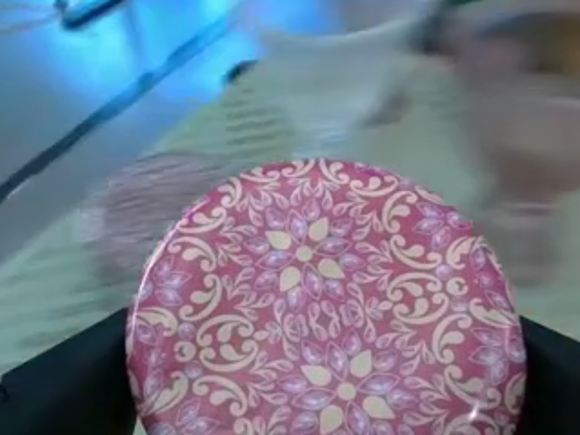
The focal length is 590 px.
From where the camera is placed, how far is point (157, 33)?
8.033ft

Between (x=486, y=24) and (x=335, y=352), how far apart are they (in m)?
0.14

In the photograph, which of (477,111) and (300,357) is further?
(477,111)

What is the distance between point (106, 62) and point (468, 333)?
240.0cm

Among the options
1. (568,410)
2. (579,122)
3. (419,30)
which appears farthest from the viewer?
(419,30)

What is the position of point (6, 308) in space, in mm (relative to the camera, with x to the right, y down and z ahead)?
(-111, 36, 224)

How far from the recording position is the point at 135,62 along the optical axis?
227.3 centimetres

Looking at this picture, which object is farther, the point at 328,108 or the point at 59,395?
the point at 328,108

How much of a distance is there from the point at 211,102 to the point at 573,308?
26.0 centimetres

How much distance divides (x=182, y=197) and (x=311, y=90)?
5.8 centimetres

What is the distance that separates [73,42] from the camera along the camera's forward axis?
242.0cm

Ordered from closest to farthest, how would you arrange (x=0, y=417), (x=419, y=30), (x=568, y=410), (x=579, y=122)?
(x=0, y=417) → (x=568, y=410) → (x=579, y=122) → (x=419, y=30)

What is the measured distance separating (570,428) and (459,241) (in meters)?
0.03

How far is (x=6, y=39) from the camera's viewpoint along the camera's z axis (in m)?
2.46

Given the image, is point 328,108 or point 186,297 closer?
point 186,297

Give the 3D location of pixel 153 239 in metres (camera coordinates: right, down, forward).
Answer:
(-0.046, 0.007, 0.194)

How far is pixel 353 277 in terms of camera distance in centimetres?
9.0

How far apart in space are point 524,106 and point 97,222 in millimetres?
139

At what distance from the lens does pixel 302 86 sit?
7.86 inches

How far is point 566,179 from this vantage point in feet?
0.61

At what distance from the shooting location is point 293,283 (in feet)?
0.29

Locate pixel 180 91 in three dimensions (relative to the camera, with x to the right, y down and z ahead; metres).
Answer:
(-0.394, -0.448, 2.106)

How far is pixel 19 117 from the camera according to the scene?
2.02m
